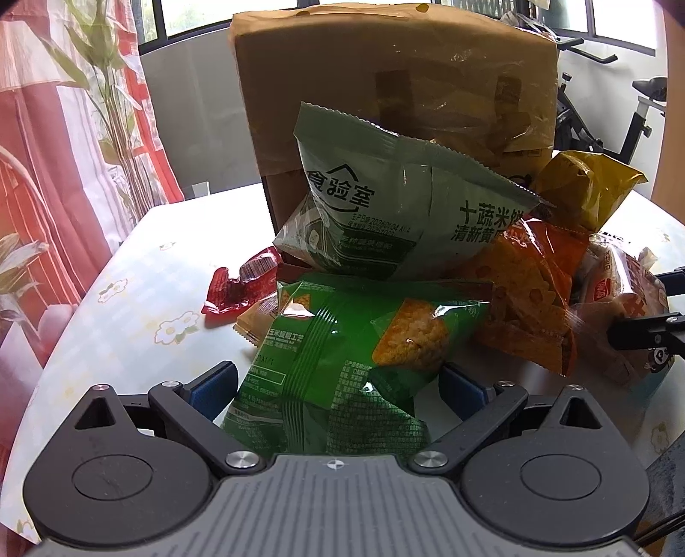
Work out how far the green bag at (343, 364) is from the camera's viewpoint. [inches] Approx. 4.4 inches
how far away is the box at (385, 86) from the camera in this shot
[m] Approx. 0.200 meters
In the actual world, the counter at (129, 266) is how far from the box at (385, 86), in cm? Approx. 36.2 centimeters
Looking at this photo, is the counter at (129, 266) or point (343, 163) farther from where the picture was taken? The counter at (129, 266)
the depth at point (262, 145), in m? Approx. 0.216 meters
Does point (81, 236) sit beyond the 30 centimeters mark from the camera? Yes
